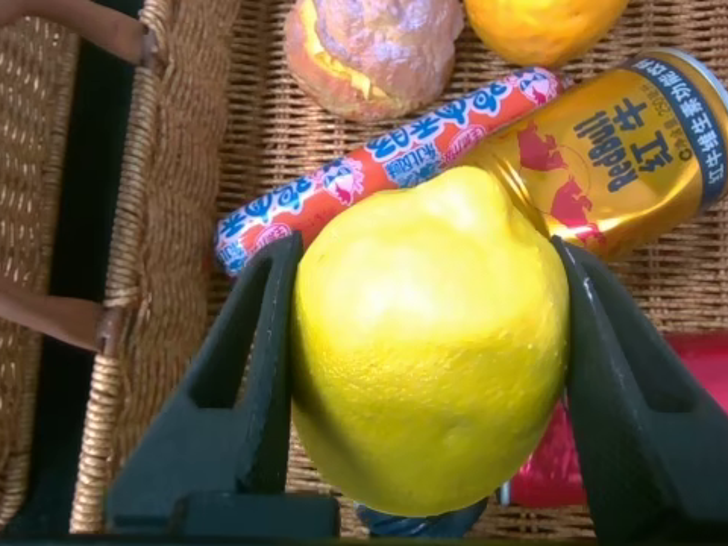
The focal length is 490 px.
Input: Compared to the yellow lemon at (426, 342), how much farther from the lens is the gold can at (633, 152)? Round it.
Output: ~6 cm
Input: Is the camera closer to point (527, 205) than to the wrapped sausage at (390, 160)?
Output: yep
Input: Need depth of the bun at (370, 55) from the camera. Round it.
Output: ~20 cm
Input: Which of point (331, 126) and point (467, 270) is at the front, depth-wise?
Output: point (467, 270)
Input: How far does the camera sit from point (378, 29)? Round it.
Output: ~20 cm
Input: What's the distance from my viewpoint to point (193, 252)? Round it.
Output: ~22 cm
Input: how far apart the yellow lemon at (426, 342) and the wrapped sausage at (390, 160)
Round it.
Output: ~13 cm
